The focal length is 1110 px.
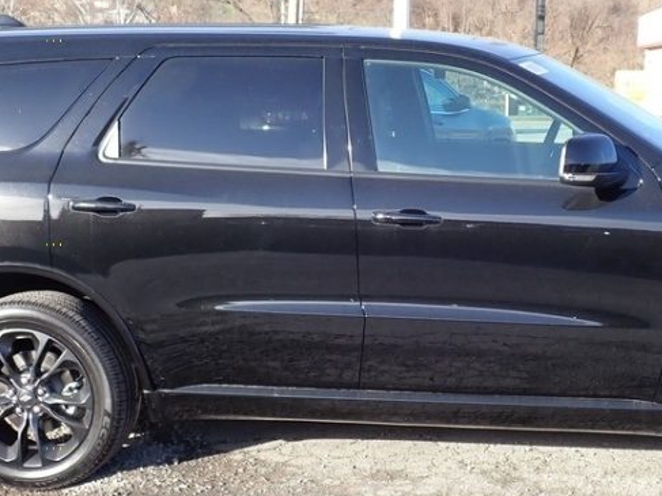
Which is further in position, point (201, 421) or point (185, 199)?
point (201, 421)

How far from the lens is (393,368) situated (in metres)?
4.41

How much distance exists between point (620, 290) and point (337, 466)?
1.45 meters

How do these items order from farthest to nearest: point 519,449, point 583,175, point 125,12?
point 125,12
point 519,449
point 583,175

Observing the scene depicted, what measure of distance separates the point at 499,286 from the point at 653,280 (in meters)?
0.59

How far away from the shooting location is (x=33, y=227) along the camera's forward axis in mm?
4586

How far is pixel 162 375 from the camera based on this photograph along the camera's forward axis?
15.2ft

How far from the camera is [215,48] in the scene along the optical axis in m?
4.66

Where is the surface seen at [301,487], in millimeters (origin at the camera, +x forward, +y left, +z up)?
(4555, 120, -979)

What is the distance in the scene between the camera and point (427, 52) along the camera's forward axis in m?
4.51

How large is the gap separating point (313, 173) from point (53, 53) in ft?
4.14

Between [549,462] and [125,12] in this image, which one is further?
[125,12]

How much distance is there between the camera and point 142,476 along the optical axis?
4743mm

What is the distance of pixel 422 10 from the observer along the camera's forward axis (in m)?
77.8

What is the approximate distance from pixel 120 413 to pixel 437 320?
1364 millimetres

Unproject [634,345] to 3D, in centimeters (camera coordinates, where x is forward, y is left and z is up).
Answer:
(419, -117, -38)

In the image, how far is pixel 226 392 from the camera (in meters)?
4.60

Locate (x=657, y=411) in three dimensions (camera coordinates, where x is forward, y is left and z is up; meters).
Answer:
(4.24, -1.27, -0.64)

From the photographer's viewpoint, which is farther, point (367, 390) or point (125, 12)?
point (125, 12)

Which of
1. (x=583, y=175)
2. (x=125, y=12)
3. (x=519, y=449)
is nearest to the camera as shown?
(x=583, y=175)

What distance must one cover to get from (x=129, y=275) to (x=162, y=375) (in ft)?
1.45

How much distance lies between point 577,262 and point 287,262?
113 cm

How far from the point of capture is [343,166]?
4.40 m
